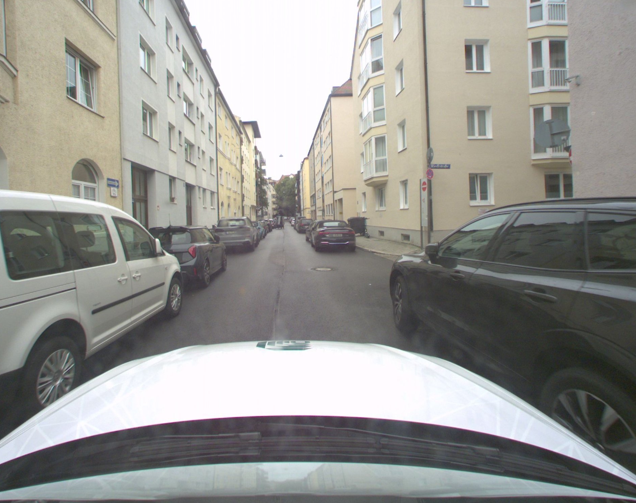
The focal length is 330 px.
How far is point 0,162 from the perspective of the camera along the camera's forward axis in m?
6.14

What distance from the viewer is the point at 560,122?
732 cm

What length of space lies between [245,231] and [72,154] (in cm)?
803

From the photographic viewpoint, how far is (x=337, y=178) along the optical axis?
118 feet

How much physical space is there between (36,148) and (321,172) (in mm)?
42026

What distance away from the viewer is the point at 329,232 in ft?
47.4

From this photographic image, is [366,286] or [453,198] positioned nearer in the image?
[366,286]

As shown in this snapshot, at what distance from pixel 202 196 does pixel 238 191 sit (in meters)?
21.1

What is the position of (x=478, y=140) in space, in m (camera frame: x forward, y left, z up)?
(14.20, -6.61, 4.61)

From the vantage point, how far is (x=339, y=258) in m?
11.9

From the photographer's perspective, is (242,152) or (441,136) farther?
(242,152)

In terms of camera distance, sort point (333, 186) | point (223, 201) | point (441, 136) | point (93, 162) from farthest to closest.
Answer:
1. point (333, 186)
2. point (223, 201)
3. point (441, 136)
4. point (93, 162)

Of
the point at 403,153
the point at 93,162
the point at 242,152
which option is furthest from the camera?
the point at 242,152

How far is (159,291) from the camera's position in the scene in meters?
4.55

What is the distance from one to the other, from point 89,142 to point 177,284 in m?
7.20

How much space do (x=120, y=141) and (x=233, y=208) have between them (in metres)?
27.0

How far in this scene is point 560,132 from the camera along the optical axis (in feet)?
24.1

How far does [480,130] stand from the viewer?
1462cm

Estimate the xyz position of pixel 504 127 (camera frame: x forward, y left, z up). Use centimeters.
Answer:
(1436, -773, 517)

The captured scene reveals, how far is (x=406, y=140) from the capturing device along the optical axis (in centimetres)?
1558

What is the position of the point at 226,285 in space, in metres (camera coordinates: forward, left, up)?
(7.42, 2.12, -0.76)

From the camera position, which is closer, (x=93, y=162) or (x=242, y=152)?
(x=93, y=162)

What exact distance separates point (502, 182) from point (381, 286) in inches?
405
